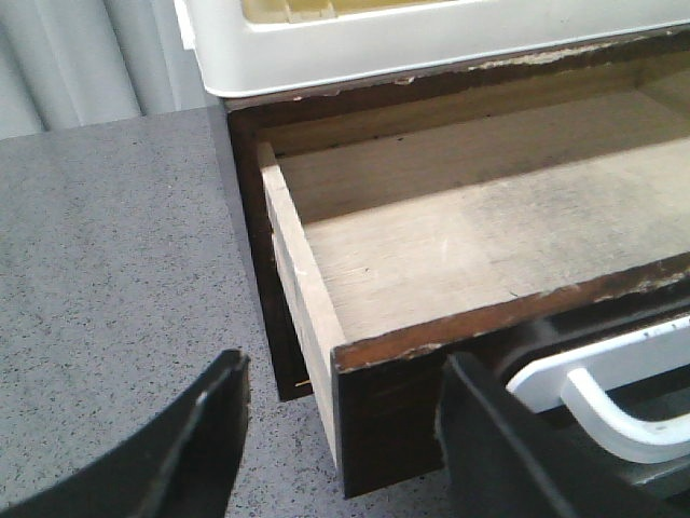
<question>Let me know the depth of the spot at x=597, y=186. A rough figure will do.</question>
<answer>approximately 13 in</answer>
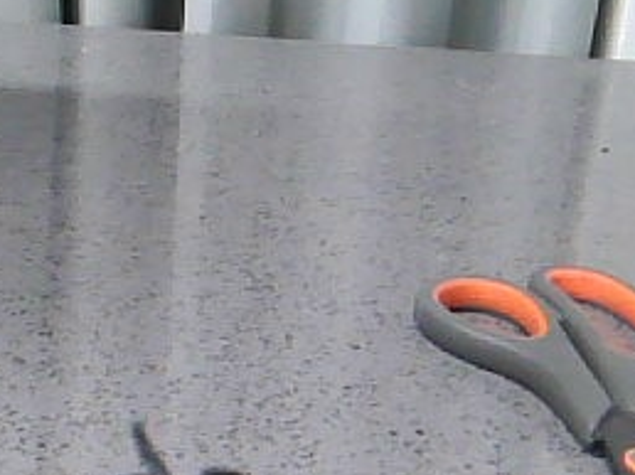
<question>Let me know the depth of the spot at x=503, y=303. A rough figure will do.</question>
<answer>approximately 16 in</answer>
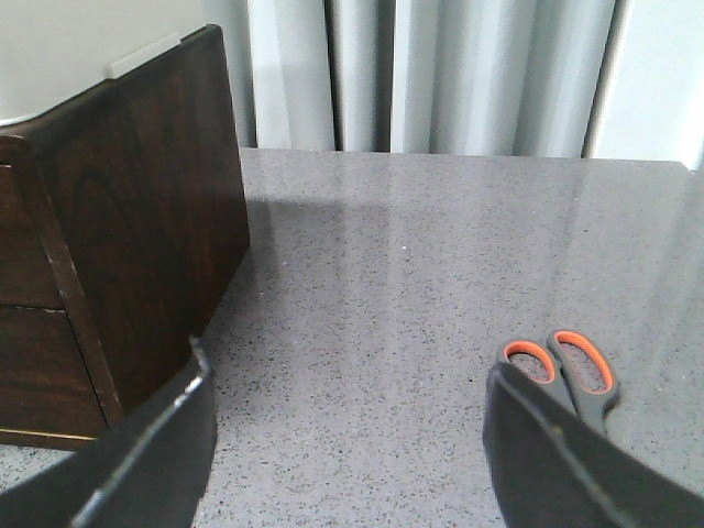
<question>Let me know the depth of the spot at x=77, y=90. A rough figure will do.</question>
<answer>approximately 10 in</answer>
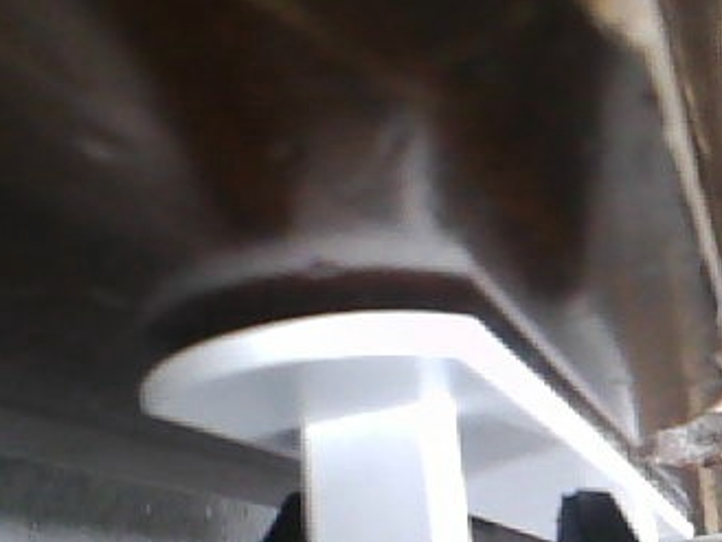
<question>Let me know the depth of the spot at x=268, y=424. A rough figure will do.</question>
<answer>approximately 4 in</answer>
